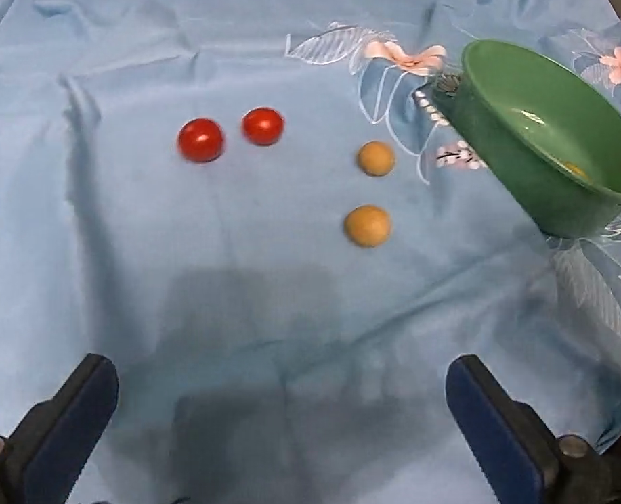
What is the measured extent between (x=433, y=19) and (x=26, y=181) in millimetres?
501

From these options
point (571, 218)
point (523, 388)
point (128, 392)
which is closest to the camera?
point (128, 392)

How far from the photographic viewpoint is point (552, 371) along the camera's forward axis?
23.1 cm

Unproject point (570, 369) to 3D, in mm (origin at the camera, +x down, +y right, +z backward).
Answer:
(80, 178, -235)

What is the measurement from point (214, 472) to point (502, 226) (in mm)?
233

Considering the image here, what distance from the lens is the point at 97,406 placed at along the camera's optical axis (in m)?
0.09

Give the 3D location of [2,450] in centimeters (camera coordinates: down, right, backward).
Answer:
(4.0, -6.0, -5.8)

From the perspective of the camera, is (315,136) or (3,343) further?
(315,136)

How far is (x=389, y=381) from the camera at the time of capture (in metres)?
0.18

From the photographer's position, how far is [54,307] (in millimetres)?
194

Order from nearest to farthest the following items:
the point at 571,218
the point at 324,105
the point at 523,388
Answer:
the point at 523,388 < the point at 571,218 < the point at 324,105

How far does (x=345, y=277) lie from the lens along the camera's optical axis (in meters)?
0.25

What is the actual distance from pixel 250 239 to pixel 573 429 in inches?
9.71

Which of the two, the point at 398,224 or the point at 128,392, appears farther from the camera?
the point at 398,224

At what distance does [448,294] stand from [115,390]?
195mm

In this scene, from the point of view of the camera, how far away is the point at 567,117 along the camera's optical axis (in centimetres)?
37.1

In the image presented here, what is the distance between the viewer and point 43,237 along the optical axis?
20.6cm

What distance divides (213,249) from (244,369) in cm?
8.7

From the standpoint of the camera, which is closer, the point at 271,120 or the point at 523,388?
the point at 523,388

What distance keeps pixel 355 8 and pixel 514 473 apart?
21.20 inches

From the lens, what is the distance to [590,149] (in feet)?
1.18

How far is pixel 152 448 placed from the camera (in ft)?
0.49

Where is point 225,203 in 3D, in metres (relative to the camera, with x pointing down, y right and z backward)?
(-0.031, -0.055, -0.264)
